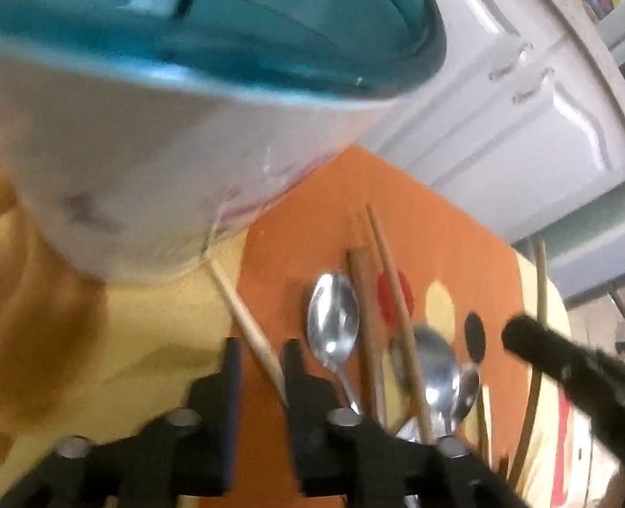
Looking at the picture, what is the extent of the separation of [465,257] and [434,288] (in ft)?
0.181

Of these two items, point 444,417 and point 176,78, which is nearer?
point 176,78

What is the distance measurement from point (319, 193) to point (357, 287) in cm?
5.6

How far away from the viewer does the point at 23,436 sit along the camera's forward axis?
8.1cm

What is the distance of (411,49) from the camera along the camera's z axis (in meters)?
0.063

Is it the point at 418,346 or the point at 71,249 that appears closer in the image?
the point at 71,249

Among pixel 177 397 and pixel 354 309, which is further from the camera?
pixel 354 309

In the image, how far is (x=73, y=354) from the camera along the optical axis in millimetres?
103

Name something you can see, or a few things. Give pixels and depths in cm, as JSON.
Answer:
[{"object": "thin pale chopstick", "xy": [241, 305], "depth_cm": 14.7}, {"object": "floral utensil holder", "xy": [149, 166], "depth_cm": 4.9}]

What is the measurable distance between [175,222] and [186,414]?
0.047 m

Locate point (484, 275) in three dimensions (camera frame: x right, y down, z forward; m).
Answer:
(0.139, 0.015, 0.261)

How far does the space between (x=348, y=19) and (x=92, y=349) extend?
139 mm

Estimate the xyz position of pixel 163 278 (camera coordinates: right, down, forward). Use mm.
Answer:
(-54, 9, 120)

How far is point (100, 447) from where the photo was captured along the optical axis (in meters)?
0.062

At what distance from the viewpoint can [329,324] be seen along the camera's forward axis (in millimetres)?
154

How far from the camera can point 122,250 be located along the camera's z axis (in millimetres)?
82

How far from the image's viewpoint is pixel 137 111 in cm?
3.7

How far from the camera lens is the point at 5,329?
0.299 feet
